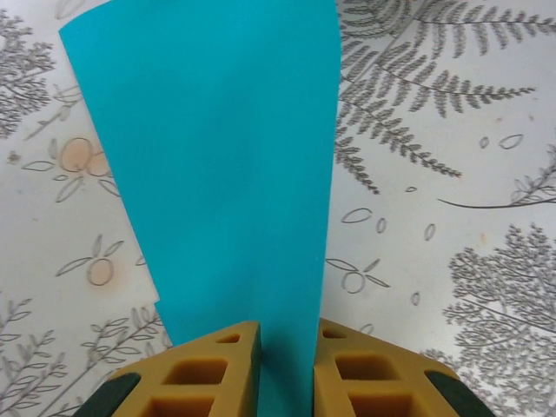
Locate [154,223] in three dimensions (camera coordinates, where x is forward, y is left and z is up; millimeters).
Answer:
(110, 39, -5)

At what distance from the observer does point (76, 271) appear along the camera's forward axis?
108 mm

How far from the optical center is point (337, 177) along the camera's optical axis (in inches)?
4.47

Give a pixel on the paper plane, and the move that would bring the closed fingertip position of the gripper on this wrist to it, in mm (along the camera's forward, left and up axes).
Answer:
(217, 156), offset (18, 20, 52)

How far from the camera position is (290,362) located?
82 mm

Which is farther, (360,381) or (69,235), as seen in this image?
(69,235)

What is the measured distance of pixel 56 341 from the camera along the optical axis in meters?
0.104

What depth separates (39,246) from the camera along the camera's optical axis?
111 mm

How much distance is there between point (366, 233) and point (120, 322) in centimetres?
8.1

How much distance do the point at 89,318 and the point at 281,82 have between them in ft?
0.309

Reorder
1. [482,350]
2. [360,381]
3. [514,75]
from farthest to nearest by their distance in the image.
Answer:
[514,75] > [482,350] > [360,381]

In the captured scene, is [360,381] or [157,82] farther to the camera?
[157,82]

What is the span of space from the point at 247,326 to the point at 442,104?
0.099m

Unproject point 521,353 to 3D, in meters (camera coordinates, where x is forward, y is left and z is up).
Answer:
(0.100, -0.073, -0.043)

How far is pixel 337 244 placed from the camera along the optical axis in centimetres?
10.8

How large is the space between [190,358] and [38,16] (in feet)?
0.469

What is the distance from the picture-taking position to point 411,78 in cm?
12.2

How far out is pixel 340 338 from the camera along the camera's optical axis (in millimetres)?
78
